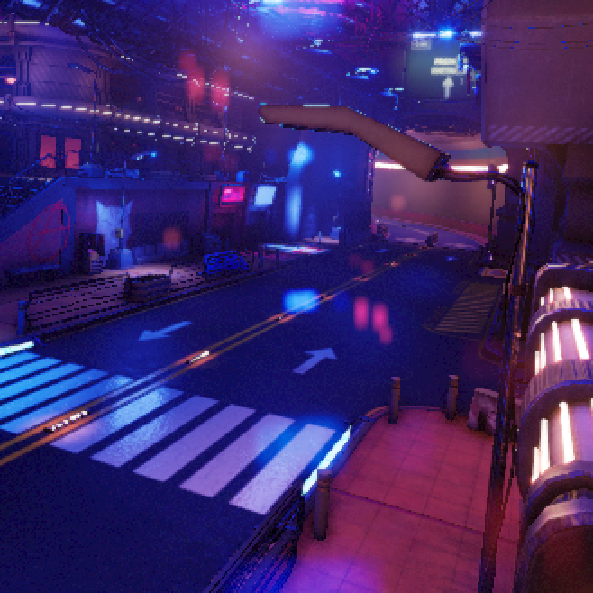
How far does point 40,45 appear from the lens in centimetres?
3261

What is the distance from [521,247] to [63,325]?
61.1 ft

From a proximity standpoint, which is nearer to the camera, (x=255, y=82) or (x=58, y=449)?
(x=58, y=449)

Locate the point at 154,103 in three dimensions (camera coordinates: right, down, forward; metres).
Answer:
(-10.28, -14.09, 40.15)

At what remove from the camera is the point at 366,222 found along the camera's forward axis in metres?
53.3

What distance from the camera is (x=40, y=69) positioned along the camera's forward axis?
33405 mm

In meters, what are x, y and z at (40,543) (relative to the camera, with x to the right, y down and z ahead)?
(-3.86, 3.63, 9.36)

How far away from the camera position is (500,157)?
6128 centimetres

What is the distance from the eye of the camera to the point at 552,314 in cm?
453

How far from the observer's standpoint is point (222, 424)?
1379 cm

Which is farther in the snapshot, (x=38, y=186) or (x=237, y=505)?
(x=38, y=186)

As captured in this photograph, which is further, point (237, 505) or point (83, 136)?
point (83, 136)

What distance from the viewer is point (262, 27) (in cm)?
2586

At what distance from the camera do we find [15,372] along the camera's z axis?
52.2 feet

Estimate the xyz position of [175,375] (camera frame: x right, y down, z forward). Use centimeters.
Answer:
(-335, 207, 1653)

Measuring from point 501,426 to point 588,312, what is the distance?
132 cm

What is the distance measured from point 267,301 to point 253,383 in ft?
33.0

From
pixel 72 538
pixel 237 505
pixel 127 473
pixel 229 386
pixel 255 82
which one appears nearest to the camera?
pixel 72 538

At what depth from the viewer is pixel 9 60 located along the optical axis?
34.3m

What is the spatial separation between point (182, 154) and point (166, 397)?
33399mm

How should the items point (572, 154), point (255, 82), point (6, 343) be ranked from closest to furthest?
point (6, 343) < point (572, 154) < point (255, 82)

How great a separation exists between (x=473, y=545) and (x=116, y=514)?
229 inches

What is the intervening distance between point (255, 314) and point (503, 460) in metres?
20.3
